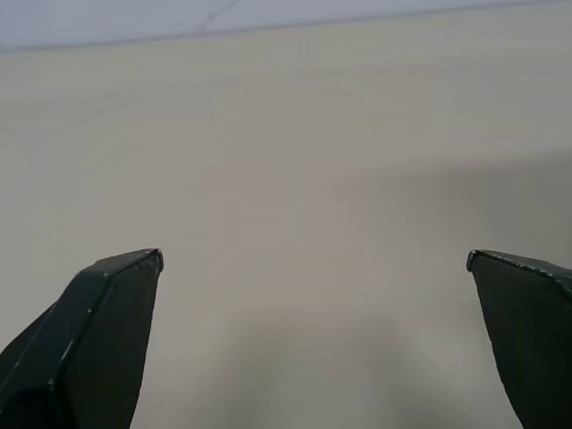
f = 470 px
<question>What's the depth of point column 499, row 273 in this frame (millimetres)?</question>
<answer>About 91 mm</answer>
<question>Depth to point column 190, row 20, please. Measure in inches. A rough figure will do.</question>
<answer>About 20 in</answer>
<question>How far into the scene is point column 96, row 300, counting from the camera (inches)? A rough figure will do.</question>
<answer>About 3 in</answer>
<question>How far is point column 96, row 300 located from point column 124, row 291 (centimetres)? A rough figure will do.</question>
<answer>About 1 cm</answer>
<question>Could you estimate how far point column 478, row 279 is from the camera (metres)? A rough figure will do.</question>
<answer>About 0.10 m</answer>
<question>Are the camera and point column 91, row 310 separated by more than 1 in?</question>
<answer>Yes</answer>
